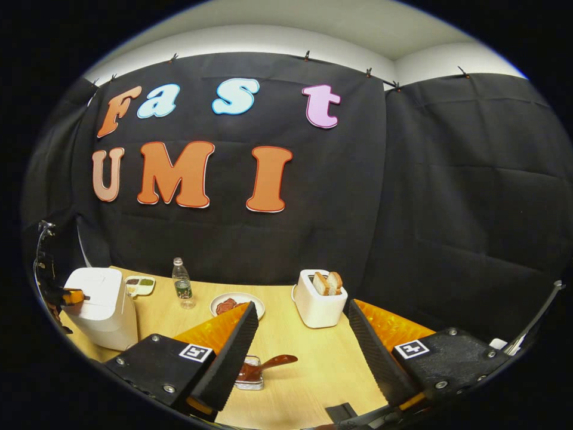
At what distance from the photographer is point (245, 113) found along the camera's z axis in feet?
2.188

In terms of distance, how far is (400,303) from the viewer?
0.608 m

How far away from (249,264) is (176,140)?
69.1 centimetres

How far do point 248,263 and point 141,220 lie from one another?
0.551 m

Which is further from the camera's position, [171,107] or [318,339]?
[171,107]

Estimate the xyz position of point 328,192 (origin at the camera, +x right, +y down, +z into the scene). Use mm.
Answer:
(180, -113, 796)

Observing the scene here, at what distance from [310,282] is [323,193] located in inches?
16.98

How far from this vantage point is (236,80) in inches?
24.42

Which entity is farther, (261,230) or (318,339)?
(261,230)

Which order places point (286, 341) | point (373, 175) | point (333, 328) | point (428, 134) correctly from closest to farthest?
point (286, 341), point (333, 328), point (428, 134), point (373, 175)

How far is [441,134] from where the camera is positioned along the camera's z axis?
51.8 centimetres

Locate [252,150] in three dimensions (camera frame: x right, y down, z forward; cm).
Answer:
(-13.7, -28.9, 70.7)

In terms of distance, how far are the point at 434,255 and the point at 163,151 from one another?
116.7 cm

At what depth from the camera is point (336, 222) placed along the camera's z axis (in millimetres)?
828

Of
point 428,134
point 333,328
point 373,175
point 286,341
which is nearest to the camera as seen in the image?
point 286,341

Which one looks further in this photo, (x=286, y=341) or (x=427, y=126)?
(x=427, y=126)

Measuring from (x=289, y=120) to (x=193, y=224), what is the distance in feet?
2.076

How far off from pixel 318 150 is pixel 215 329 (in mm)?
788

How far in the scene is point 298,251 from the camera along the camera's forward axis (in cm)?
82.9

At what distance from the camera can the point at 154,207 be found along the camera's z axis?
2.230 feet

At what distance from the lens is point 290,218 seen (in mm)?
793

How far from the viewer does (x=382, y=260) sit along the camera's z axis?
765mm

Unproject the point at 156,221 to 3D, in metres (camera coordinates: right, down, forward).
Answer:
(-0.578, 0.030, 0.693)
